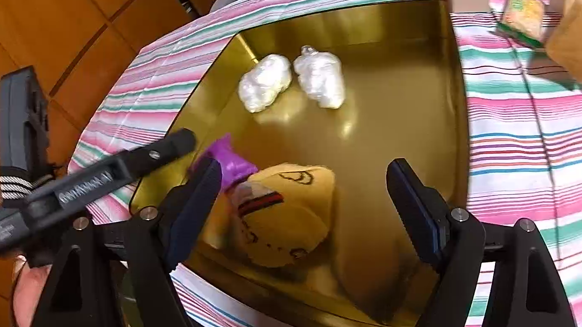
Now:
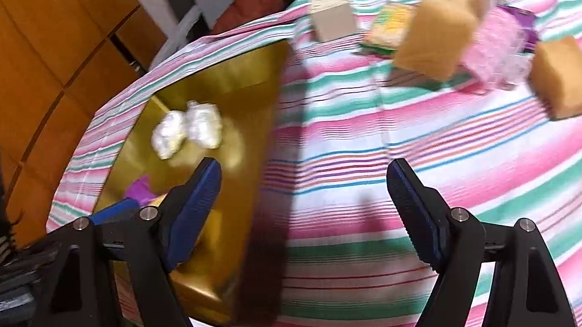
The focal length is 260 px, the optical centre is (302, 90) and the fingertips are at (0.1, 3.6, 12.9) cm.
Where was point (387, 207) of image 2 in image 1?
[547, 197]
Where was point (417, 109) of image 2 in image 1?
[559, 104]
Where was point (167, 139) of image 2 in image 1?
[262, 88]
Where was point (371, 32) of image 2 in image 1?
[509, 15]
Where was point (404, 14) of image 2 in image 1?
[535, 6]
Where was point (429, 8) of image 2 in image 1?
out of view
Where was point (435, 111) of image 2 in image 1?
[573, 110]
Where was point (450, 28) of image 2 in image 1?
out of view
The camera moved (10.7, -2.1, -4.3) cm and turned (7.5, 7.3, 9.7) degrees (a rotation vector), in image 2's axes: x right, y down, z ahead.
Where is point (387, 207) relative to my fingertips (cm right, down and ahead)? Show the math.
Match in image 1: (547, 197)
Lens distortion: too large to triangulate
Depth by eye: about 16.2 cm
Right of the camera: about 5.9 cm
Down from the camera: about 8.2 cm
From the fingertips = (right, down, depth) - fingertips = (5.9, 8.2, 16.2) - (0.1, 3.6, 12.9) = (5.8, 4.6, 3.3) cm
Would closing now pinch that exact spot? no
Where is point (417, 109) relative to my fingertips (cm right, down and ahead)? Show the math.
Match in image 1: (559, 104)
Lens distortion: too large to triangulate
Depth by eye: about 21.2 cm
Right of the camera: about 10.0 cm
Down from the camera: about 1.7 cm
From the fingertips = (right, down, depth) - fingertips = (10.0, 1.7, 21.2) - (0.1, 3.6, 12.9) = (9.9, -1.9, 8.3) cm
Would closing now pinch that exact spot? no
